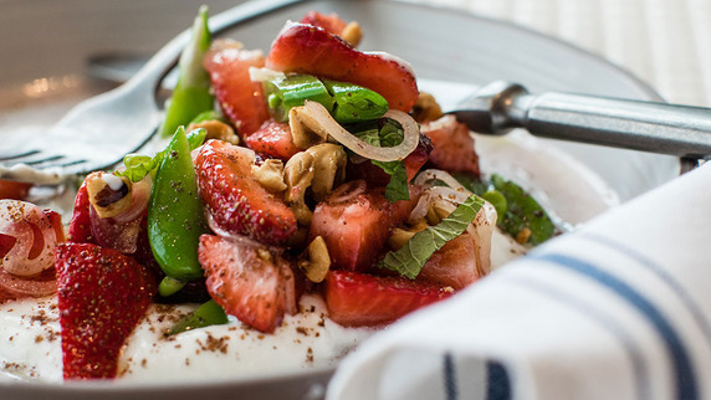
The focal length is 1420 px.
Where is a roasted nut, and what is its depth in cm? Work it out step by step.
Position in the image: (298, 184)
Edges: (298, 153), (301, 224)
Apparent size = sqrt((301 - 298)^2 + (224 - 153)^2) = 71 px
True size: about 1.6 cm
Distance = focal length * true size / apparent size = 1420 * 1.6 / 71 = 32.0 cm
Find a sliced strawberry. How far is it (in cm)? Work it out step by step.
Position in the image: (342, 63)
Edges: (275, 40), (417, 88)
Apparent size = sqrt((417 - 275)^2 + (88 - 40)^2) = 150 px
True size: about 3.6 cm
Distance = focal length * true size / apparent size = 1420 * 3.6 / 150 = 34.1 cm
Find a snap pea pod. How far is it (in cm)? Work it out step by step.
Position in the image: (177, 213)
Edges: (175, 131), (179, 280)
Apparent size = sqrt((179 - 175)^2 + (280 - 131)^2) = 149 px
True size: about 3.4 cm
Distance = focal length * true size / apparent size = 1420 * 3.4 / 149 = 32.4 cm
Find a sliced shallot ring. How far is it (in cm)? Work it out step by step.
Position in the image: (362, 144)
Edges: (303, 109), (417, 145)
Apparent size = sqrt((417 - 303)^2 + (145 - 109)^2) = 120 px
True size: about 2.7 cm
Distance = focal length * true size / apparent size = 1420 * 2.7 / 120 = 32.0 cm
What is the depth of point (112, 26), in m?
0.499
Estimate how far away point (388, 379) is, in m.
0.261
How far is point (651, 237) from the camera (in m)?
0.267
